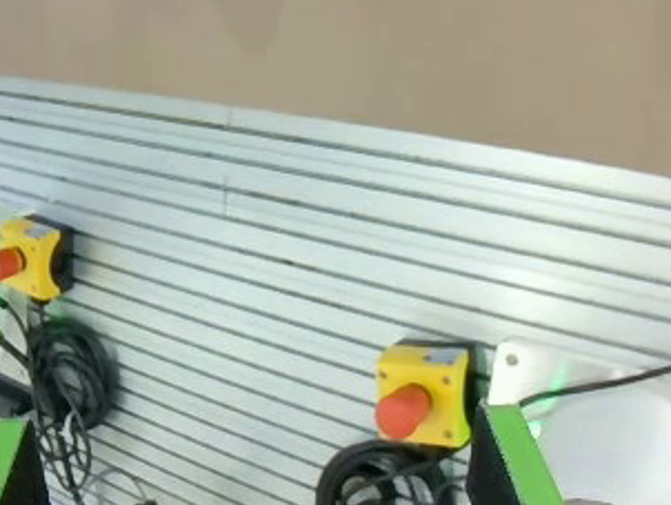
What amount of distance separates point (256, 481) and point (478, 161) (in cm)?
44.1

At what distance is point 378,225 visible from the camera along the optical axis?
719mm

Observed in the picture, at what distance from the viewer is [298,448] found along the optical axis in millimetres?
831

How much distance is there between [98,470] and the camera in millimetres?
996

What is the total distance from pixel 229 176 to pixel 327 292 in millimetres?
148

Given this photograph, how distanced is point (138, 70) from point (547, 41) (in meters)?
0.328

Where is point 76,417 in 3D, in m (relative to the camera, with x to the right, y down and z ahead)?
(-0.310, 0.203, 0.935)

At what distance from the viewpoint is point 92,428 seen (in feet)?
3.217

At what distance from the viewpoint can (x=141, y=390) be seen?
922 millimetres

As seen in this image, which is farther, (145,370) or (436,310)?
(145,370)

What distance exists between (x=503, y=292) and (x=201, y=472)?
0.436m

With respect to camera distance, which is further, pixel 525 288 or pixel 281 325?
pixel 281 325

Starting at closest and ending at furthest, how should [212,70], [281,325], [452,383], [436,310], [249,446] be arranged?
1. [212,70]
2. [452,383]
3. [436,310]
4. [281,325]
5. [249,446]

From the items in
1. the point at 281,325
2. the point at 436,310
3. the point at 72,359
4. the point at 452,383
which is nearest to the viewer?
the point at 452,383

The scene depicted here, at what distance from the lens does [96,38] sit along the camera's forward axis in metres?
0.639

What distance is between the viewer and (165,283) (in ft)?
2.827

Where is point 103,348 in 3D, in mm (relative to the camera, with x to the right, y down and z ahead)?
(-275, 116, 934)

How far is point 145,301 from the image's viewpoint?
883 mm

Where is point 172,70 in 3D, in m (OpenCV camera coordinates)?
(-0.126, -0.142, 0.611)

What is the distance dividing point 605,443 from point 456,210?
9.04 inches

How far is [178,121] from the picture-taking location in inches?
31.22

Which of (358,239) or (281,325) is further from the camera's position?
(281,325)

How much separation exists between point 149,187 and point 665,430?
1.825 feet
